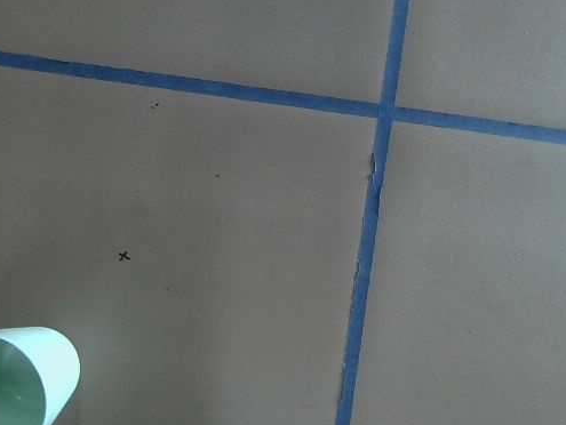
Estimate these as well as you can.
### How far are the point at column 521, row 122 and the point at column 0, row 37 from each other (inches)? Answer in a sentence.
The direct distance between the point at column 521, row 122 and the point at column 0, row 37 works out to 14.4 in.

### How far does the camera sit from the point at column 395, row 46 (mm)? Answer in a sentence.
From the viewpoint of this photo, the point at column 395, row 46 is 376 mm away.

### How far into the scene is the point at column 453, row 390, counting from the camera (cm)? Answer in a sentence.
The point at column 453, row 390 is at a depth of 36.7 cm.

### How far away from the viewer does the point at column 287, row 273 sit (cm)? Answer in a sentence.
The z-distance from the camera to the point at column 287, row 273 is 36.4 cm.

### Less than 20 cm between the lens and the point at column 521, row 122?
No

